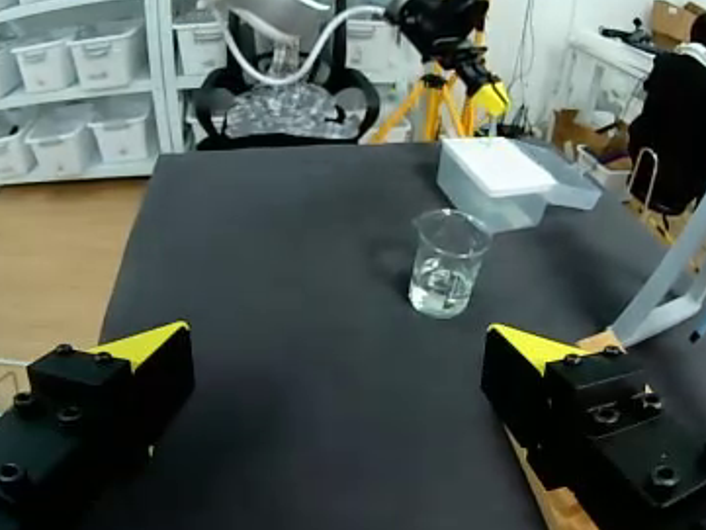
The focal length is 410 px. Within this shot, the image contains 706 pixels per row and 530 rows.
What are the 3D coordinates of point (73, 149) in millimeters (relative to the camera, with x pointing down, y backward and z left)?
(-470, -1526, 1287)

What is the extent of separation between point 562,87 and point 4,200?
3392 mm

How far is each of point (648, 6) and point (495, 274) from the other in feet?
10.693

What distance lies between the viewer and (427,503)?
0.815 feet

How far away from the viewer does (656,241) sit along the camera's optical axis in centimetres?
47.5

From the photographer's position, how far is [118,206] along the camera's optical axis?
1678 millimetres

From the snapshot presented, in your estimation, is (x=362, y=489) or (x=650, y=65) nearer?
(x=362, y=489)

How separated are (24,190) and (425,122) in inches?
83.74

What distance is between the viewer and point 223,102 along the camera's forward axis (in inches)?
50.52

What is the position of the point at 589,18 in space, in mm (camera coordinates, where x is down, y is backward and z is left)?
(-1575, -2095, -1652)

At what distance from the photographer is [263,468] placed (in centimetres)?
26.1

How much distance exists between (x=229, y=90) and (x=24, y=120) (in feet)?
4.398

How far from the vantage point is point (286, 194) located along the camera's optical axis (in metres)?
0.512

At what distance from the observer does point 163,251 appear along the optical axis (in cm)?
41.3

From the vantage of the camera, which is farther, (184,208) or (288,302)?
(184,208)

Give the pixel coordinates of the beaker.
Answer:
(446, 263)

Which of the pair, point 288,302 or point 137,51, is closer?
point 288,302

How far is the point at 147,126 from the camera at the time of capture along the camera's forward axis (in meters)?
1.658
